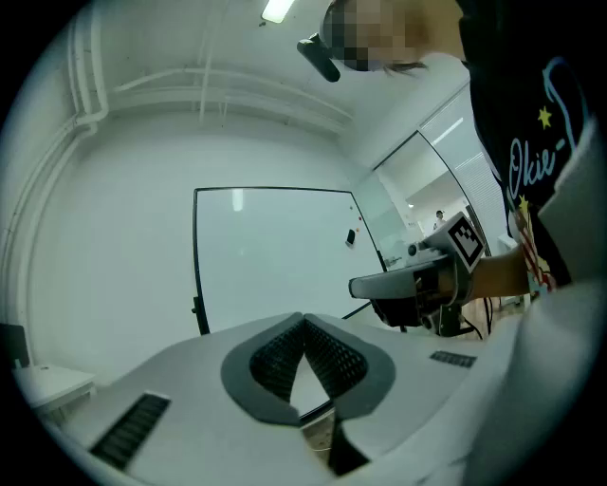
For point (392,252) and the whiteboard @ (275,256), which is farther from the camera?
Probably point (392,252).
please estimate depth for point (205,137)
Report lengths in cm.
107.6 cm, roughly.
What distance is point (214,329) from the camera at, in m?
Roughly 0.455 m from the viewpoint.
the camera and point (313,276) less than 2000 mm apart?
Yes.
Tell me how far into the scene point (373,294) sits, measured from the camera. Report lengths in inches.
The camera is 5.6 in from point (373,294).
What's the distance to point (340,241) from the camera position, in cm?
Around 86.0 cm.
